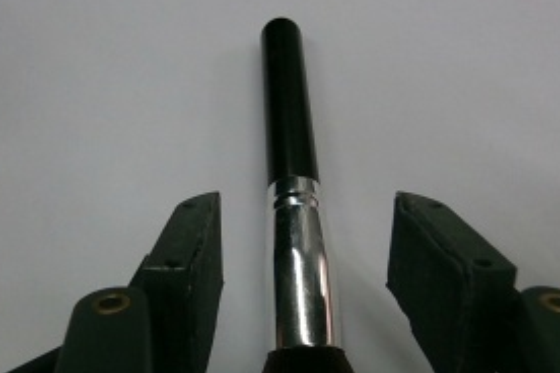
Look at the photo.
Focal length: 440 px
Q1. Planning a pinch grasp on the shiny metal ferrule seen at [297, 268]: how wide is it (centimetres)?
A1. 1.6 centimetres.

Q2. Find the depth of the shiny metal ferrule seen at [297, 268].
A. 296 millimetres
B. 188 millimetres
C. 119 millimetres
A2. C

